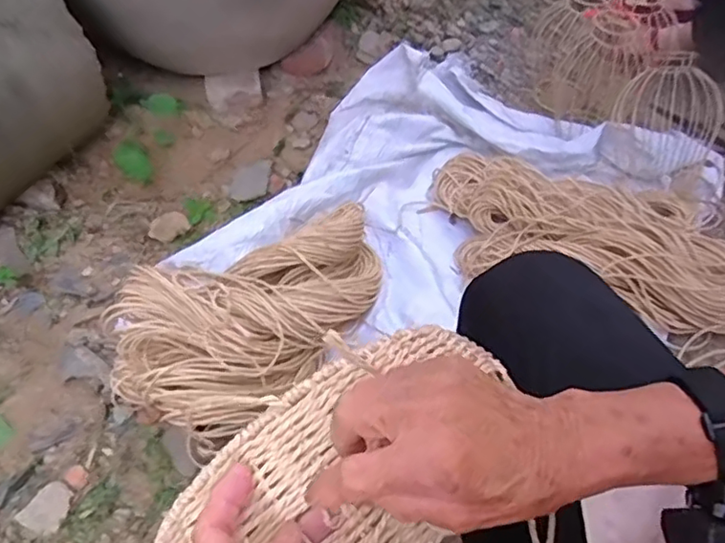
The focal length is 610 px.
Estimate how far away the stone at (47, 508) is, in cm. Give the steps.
Edges: (67, 486), (26, 529)
Real size ≈ 8.1 cm
Size in pixels = √((67 − 26)² + (529 − 486)²) = 59 px
Depth = focal length × real size ÷ size in pixels = 610 × 8.1 ÷ 59 = 83.7 cm
